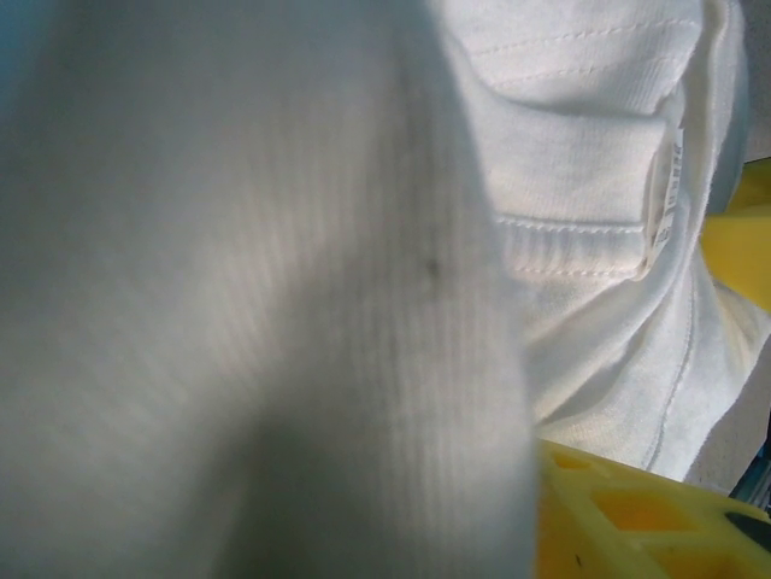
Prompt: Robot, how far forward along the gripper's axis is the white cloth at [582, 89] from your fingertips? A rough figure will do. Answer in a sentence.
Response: Along the tool axis, the white cloth at [582, 89] sits beyond the tool tip by 7 cm.

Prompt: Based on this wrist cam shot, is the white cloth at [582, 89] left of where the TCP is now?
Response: no

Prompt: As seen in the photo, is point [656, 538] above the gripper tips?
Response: No.

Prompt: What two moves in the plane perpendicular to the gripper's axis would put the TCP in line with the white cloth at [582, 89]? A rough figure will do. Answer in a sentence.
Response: In the end effector's frame, pointing the fingers straight at the white cloth at [582, 89] calls for a shift of 5 cm right and 6 cm up.

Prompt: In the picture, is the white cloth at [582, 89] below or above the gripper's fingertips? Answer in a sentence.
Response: The white cloth at [582, 89] appears above the gripper's fingertips in the picture.

